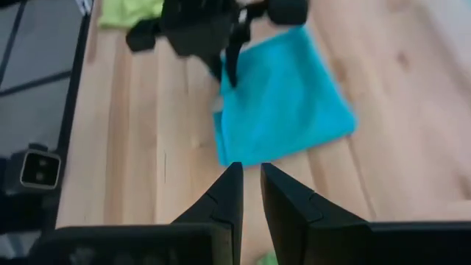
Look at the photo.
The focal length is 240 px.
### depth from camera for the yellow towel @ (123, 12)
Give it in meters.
around 0.406 m

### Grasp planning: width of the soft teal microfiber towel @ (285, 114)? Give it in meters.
around 0.139 m

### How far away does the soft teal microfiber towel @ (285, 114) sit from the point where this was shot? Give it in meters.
around 0.250 m

